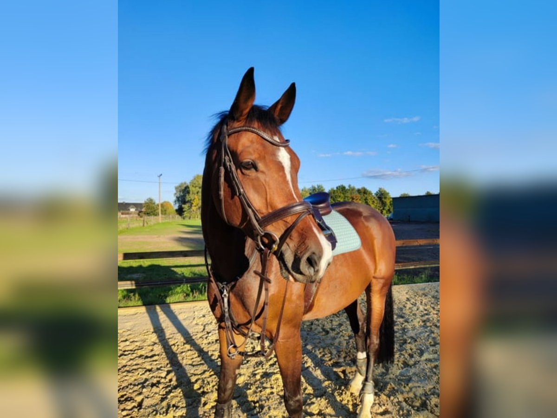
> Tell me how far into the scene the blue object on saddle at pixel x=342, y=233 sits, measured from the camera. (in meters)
Roughly 2.365 m.
